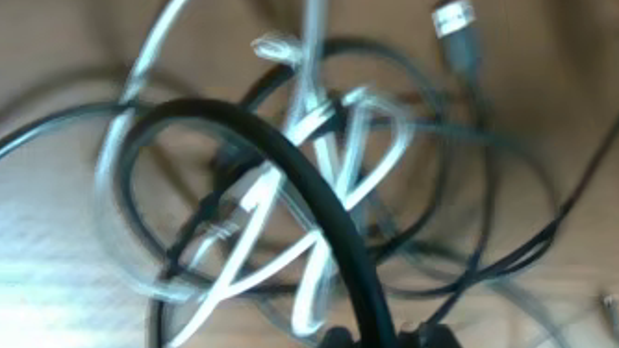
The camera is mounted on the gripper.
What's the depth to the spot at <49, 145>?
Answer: Roughly 0.202 m.
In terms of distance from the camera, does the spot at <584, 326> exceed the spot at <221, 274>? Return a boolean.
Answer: True
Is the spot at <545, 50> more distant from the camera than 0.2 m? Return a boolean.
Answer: True
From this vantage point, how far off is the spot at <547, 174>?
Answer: Roughly 0.323 m.
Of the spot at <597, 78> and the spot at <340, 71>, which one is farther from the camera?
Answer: The spot at <597, 78>.
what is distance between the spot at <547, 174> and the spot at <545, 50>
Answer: Roughly 0.070 m.
